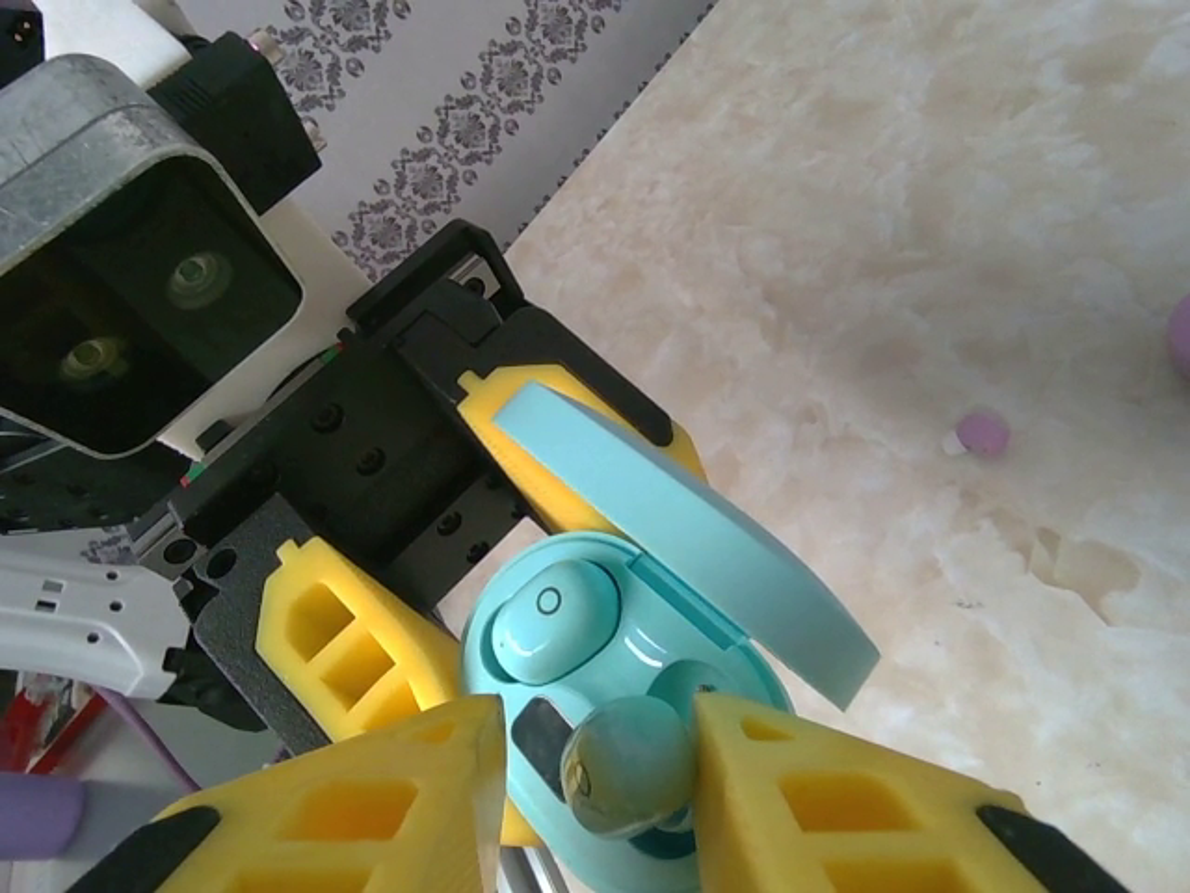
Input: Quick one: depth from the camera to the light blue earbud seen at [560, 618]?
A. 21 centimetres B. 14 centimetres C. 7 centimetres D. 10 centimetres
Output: D. 10 centimetres
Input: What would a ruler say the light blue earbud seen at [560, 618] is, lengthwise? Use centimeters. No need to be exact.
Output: 2 centimetres
